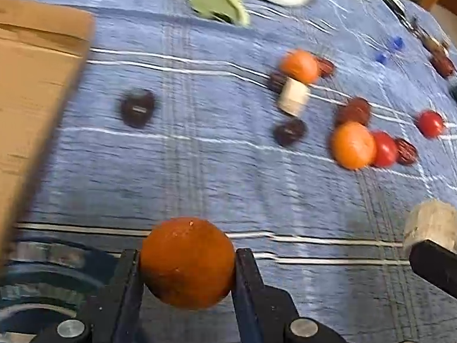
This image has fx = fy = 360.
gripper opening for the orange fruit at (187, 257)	3.0 cm
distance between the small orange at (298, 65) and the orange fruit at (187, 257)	23.8 cm
